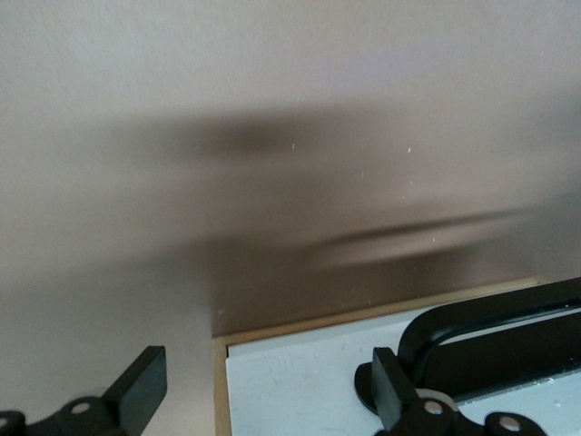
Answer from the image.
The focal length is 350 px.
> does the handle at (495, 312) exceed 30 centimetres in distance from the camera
No
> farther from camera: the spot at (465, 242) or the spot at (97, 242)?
Of the spot at (465, 242) and the spot at (97, 242), the one with the larger depth is the spot at (465, 242).
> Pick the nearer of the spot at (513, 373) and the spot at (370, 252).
Between the spot at (513, 373) and the spot at (370, 252), the one more in the foreground is the spot at (513, 373).
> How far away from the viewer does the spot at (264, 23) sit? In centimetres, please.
From the lens, the spot at (264, 23) is about 22.5 centimetres away.
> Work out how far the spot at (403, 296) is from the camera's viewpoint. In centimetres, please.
The camera is separated from the spot at (403, 296) by 34.7 centimetres.
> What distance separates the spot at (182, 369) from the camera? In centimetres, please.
From where the picture was taken, the spot at (182, 369) is about 31.1 centimetres away.
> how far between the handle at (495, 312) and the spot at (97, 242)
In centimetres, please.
Between the handle at (495, 312) and the spot at (97, 242), the distance is 26.0 centimetres.
